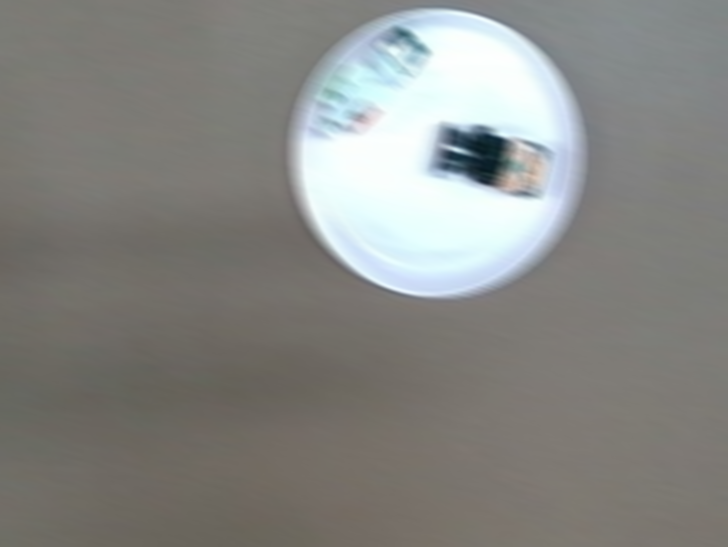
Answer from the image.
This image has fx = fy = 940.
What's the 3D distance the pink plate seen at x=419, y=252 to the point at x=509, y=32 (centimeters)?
15.4

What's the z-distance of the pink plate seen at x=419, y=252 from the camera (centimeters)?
63.4

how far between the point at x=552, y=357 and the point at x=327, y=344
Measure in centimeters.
15.5

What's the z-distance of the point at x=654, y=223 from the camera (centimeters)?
62.3

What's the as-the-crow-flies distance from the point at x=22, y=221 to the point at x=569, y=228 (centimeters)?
37.3

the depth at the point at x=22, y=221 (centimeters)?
64.8

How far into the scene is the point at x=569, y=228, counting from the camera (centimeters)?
62.7

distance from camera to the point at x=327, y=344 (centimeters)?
65.0

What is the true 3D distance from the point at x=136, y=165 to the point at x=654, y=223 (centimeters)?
35.0

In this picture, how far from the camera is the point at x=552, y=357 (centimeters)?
64.2

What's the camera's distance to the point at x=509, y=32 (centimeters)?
59.3

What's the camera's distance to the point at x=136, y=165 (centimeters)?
63.7

